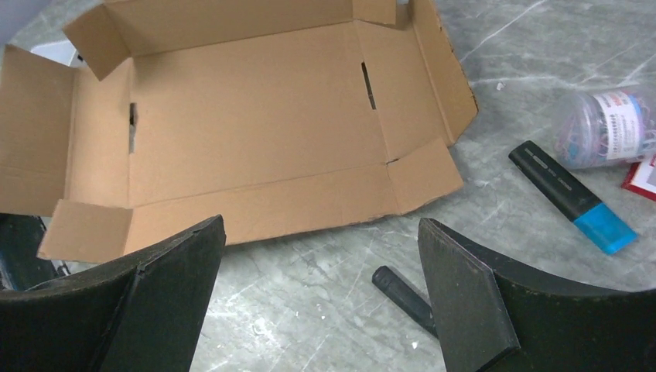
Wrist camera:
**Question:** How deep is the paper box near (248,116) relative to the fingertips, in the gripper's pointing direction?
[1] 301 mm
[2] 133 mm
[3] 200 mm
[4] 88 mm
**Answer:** 3

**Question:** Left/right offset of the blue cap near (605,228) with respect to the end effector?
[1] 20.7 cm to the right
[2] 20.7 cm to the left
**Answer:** 1

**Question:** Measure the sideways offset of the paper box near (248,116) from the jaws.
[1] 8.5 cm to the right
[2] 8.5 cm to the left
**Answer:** 2

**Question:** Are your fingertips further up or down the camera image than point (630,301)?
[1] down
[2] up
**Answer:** 2

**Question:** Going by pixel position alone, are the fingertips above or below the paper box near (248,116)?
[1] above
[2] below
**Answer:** 2

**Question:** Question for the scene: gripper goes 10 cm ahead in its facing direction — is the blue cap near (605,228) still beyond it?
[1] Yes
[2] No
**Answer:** 2

